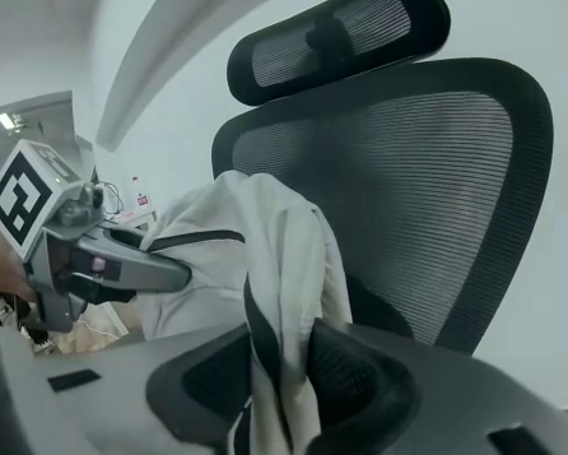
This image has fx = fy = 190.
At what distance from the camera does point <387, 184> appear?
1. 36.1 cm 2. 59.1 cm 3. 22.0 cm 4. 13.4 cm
3

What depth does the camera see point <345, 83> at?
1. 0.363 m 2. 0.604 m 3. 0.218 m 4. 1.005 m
3

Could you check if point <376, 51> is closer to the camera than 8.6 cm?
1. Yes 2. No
2

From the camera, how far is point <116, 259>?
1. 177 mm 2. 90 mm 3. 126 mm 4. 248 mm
3

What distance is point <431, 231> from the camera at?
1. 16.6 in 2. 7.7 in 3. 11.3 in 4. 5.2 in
2

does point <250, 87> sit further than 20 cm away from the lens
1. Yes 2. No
1

